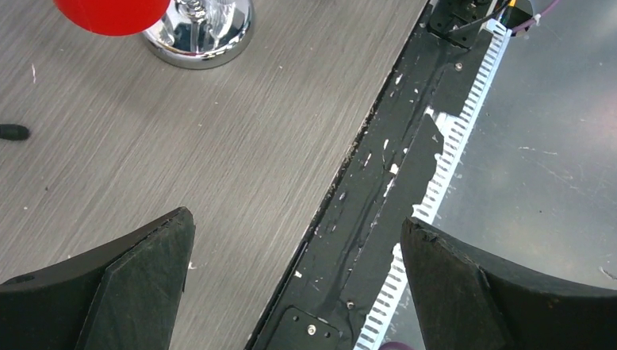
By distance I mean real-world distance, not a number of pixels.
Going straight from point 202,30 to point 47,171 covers 24 centimeters.
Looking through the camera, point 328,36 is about 46 centimeters away.
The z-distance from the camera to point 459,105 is 47 centimeters.
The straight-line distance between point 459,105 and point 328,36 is 20 centimeters.
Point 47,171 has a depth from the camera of 38 centimeters.
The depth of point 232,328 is 38 centimeters.
